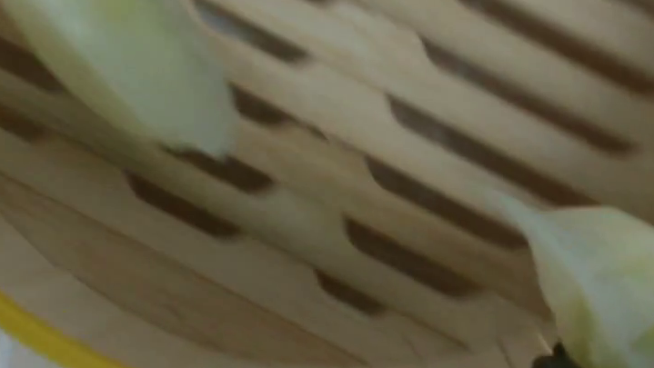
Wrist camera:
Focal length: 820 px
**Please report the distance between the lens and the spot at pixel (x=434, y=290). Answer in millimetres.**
Maybe 189 mm.

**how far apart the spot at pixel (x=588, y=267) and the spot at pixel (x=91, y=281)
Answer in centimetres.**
The distance is about 12.9 cm.

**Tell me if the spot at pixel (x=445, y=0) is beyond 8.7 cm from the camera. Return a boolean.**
True

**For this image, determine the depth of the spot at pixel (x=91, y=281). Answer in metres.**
I'd estimate 0.197 m.

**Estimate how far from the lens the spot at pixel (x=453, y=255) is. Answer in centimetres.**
I'd say 18.7 cm.

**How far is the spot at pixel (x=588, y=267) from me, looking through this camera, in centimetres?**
Depth: 10.6 cm.

